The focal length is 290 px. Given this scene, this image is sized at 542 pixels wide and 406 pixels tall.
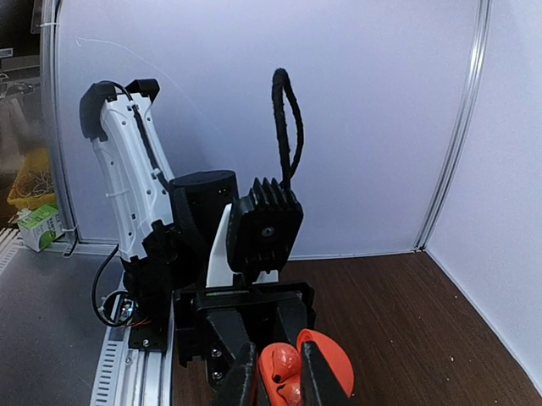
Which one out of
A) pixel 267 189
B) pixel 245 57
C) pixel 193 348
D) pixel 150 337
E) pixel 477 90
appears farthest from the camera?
pixel 477 90

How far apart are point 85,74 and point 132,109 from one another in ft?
0.968

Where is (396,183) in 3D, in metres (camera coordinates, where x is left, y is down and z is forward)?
(-0.329, -0.050, 0.731)

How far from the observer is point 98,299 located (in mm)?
482

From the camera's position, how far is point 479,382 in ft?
1.270

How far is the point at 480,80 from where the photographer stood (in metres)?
0.600

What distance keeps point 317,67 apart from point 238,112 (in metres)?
0.191

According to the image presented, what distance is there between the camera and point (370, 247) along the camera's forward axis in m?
0.817

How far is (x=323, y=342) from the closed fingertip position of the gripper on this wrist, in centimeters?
4.5

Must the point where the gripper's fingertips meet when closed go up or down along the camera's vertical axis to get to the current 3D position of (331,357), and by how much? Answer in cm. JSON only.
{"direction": "down", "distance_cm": 2.0}

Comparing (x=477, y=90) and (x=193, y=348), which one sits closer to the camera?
(x=193, y=348)

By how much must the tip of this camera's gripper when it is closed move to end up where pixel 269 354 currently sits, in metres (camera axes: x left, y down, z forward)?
(0.004, 0.024, 0.041)

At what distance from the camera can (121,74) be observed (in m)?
0.477

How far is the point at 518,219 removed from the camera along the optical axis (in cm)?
50.5

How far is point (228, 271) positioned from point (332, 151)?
1.693 ft

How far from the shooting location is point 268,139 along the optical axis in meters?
0.607

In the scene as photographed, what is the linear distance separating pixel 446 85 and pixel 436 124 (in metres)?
0.111

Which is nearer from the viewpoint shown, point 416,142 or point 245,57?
point 245,57

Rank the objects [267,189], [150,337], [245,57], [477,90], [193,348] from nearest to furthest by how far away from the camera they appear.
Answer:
[267,189], [193,348], [150,337], [245,57], [477,90]

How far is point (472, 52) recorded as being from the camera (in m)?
0.579

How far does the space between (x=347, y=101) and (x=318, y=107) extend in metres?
0.070

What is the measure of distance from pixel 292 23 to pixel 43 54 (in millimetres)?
516

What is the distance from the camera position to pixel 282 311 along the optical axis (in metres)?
0.171

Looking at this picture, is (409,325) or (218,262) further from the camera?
(409,325)

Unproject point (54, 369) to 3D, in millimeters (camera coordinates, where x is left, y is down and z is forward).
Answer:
(368, 280, 322)

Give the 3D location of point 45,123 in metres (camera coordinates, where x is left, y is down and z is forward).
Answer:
(0.495, -0.167, 0.465)

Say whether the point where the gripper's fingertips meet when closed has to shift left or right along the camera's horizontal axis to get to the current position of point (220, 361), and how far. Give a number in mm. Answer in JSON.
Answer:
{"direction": "left", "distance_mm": 35}
